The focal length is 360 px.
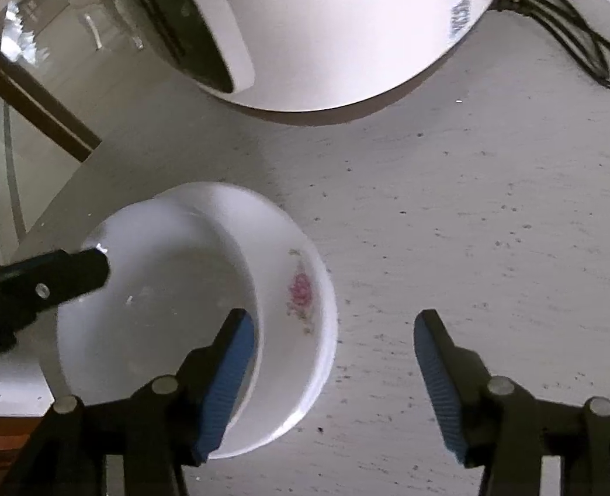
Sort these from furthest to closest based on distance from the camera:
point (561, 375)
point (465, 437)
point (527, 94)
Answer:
point (527, 94)
point (561, 375)
point (465, 437)

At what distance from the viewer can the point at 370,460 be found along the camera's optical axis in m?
0.17

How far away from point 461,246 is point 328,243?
79 millimetres

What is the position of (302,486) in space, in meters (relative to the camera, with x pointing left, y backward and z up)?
(0.004, -0.168, -0.132)

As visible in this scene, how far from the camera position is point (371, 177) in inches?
8.78

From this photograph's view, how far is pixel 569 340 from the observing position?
167 mm

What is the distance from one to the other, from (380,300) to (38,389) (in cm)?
27.4

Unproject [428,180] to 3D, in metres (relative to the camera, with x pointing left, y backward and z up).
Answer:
(-0.078, -0.216, 0.043)

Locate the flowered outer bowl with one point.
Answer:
(306, 306)

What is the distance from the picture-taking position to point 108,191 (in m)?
0.26

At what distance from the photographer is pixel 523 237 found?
193 mm

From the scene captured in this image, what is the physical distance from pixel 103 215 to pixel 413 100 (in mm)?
254

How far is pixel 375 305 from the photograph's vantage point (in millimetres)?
196

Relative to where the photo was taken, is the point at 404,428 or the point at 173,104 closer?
the point at 404,428

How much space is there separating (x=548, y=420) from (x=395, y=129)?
0.685 feet

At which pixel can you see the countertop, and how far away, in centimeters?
(534, 236), 19.1 centimeters

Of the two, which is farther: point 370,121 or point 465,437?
point 370,121

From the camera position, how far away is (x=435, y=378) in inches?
3.65

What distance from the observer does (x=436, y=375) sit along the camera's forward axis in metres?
0.09
